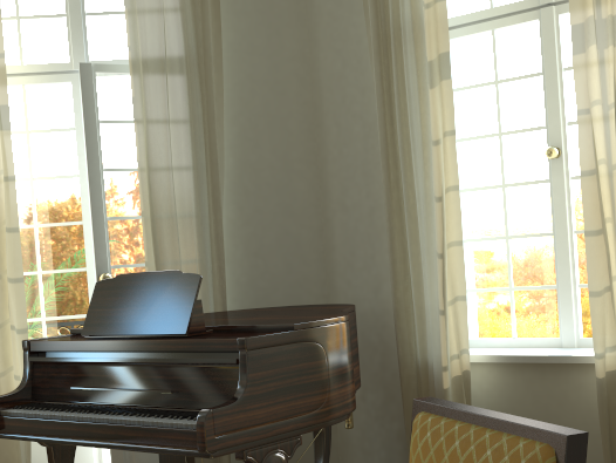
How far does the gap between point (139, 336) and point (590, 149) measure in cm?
229

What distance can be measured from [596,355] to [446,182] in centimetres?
121

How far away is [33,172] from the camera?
6.50 metres

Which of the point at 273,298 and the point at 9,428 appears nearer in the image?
the point at 9,428

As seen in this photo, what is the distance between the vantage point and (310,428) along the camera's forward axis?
4285 millimetres

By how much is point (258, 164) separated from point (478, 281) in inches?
58.7

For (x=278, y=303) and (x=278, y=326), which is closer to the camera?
(x=278, y=326)

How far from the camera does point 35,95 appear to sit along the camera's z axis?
652 cm

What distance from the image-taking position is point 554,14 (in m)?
5.58

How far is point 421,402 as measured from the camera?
2.45 m

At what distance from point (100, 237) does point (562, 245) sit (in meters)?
2.68

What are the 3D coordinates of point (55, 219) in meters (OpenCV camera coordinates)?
(-1.56, -0.07, 6.50)

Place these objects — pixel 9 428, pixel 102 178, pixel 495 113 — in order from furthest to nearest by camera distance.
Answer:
pixel 102 178 → pixel 495 113 → pixel 9 428

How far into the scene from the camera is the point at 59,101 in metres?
6.53

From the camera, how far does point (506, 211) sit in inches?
229

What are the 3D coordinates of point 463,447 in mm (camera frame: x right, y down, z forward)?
(328, 455, 2164)

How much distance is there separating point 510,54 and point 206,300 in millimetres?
2220

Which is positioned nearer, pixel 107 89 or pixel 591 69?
pixel 591 69

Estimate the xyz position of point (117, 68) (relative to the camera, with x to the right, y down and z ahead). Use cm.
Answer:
(-114, -97, 633)

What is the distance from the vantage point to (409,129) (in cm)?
569

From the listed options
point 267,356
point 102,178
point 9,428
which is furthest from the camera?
point 102,178

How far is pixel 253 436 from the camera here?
3986 mm

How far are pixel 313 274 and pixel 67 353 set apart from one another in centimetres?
187
